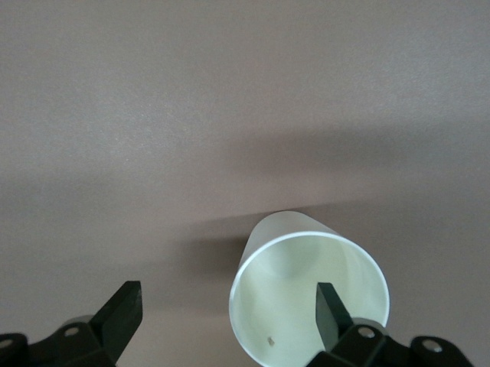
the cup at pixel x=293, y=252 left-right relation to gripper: right
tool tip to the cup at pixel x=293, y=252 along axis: 6.1 centimeters
